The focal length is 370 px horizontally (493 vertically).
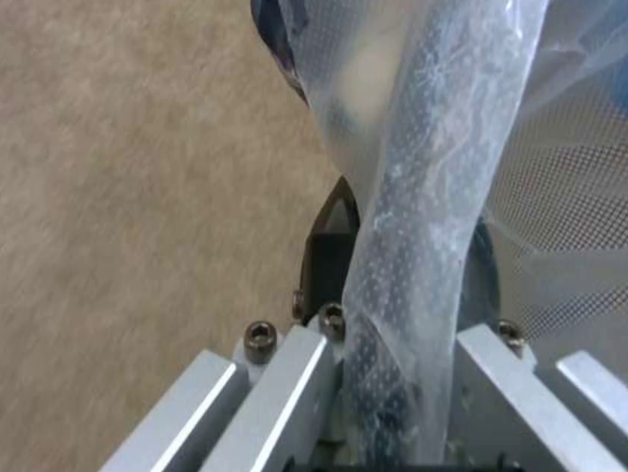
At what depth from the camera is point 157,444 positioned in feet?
0.215

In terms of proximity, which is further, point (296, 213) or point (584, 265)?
point (296, 213)

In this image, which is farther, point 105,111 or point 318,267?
point 105,111

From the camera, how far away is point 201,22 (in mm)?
470

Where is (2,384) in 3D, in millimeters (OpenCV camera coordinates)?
(-270, 96, 321)

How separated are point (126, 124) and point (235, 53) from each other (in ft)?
0.515

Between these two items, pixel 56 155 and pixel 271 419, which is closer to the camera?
pixel 271 419

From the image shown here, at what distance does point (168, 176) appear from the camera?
414 millimetres

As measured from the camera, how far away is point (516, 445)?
0.227ft

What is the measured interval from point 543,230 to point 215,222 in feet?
1.084

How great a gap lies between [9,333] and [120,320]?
0.291 ft

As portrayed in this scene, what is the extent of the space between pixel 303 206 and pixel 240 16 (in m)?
0.216

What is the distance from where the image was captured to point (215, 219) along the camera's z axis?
431 millimetres

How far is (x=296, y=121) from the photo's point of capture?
0.503 m

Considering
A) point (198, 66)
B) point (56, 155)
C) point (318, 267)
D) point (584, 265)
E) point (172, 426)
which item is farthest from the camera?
point (198, 66)

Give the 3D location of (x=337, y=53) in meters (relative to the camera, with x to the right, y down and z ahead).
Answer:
(0.007, -0.040, 0.108)

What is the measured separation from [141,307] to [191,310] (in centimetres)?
4.8

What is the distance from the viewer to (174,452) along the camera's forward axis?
65 mm

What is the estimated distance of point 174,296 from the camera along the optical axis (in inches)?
15.25

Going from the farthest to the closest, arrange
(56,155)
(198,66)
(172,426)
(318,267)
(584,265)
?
1. (198,66)
2. (56,155)
3. (584,265)
4. (318,267)
5. (172,426)

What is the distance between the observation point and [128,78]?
41.7cm

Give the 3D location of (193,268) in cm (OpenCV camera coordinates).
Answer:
(-13.2, 2.7, 40.6)

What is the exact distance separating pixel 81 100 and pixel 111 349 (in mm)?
203
